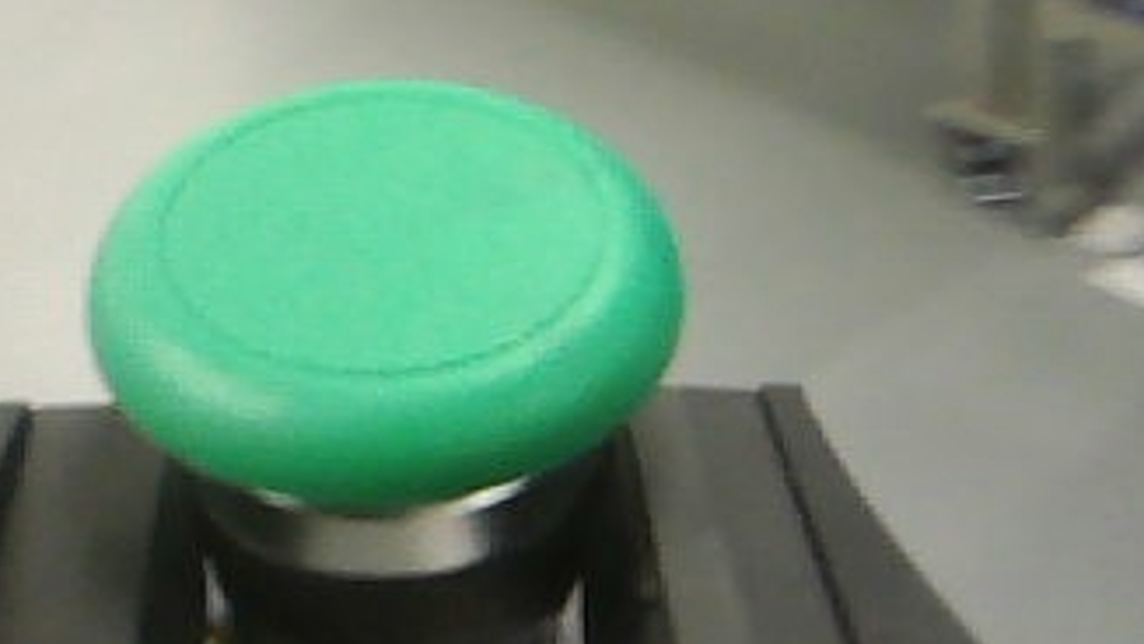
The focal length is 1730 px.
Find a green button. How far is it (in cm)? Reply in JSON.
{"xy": [390, 292], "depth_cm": 10.5}
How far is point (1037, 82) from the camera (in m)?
1.573
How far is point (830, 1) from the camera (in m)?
2.052
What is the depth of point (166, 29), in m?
2.295
